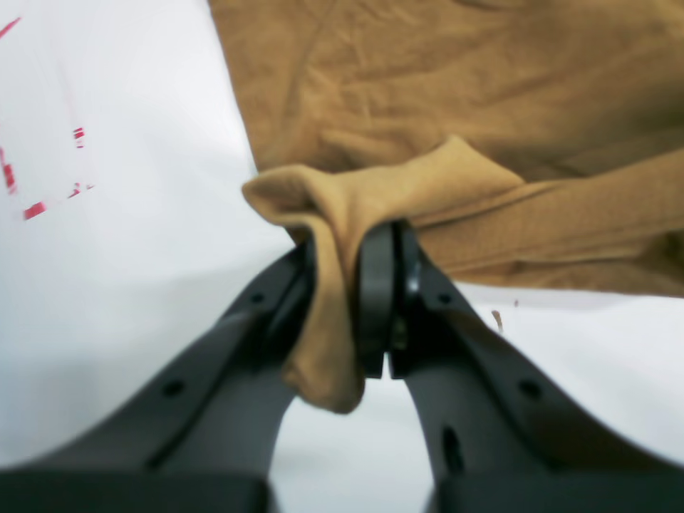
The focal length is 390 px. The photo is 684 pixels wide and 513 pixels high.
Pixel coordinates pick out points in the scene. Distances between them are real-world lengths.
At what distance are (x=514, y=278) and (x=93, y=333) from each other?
271mm

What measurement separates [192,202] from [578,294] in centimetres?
21.4

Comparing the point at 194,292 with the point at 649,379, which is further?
the point at 194,292

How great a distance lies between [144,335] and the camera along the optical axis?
0.833ft

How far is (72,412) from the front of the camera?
0.914ft

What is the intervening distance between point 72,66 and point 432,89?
0.258 meters

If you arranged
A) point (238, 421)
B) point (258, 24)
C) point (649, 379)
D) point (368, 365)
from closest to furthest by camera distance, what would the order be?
point (238, 421), point (368, 365), point (649, 379), point (258, 24)

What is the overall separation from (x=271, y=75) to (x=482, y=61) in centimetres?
11.3

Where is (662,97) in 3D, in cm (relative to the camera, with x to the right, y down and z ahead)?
(12.9, -6.4, 14.9)

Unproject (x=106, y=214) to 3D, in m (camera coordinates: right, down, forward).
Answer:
(-0.158, -0.029, 0.267)

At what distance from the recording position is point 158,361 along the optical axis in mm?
250

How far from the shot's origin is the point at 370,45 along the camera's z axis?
0.199 metres

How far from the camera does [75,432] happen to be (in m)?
0.278

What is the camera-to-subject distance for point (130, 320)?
25.9cm

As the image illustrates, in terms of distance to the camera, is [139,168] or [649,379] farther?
[139,168]

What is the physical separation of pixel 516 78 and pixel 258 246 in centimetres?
15.5

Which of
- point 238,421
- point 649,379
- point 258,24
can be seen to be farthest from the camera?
point 258,24

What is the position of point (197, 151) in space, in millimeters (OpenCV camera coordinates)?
(-87, -64, 239)

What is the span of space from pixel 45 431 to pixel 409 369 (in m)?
0.319

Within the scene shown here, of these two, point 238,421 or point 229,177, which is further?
point 229,177

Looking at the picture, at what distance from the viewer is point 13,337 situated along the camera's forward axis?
30.3cm

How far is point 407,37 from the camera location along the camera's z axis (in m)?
0.191

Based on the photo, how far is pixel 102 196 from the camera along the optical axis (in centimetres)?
26.8
